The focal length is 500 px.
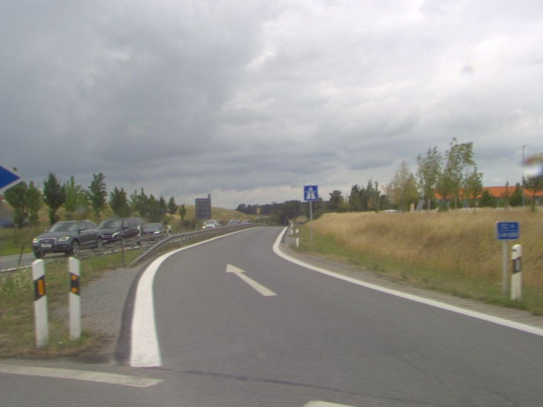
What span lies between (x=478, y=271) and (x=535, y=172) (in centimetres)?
2813

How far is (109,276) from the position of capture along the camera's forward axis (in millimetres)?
13598

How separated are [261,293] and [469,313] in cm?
391

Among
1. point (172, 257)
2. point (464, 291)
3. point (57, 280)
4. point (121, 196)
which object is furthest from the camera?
point (121, 196)

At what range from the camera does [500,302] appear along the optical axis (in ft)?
28.4

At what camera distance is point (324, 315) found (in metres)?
7.83

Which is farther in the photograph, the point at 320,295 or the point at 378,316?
the point at 320,295

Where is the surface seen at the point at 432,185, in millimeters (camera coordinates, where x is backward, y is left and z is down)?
(-44184, -13909, -1463)

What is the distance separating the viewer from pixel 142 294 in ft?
32.6

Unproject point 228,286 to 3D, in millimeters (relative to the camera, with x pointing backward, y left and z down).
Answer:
(-11120, 958, 1784)

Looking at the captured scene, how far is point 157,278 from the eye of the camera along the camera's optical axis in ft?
40.8

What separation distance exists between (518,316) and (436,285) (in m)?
3.08

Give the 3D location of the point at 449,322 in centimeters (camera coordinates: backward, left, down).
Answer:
(-717, -254, 163)

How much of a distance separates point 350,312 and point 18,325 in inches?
202

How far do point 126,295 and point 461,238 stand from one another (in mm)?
14687

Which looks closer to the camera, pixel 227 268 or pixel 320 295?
pixel 320 295

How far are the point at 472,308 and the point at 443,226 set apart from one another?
15.2 meters

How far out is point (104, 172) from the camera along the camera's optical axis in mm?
63026

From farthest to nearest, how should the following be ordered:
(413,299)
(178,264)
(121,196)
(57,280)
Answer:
1. (121,196)
2. (178,264)
3. (57,280)
4. (413,299)

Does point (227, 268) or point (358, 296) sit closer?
point (358, 296)

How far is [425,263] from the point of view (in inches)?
661

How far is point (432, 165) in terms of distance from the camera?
44.6 meters

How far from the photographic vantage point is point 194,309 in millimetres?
8381
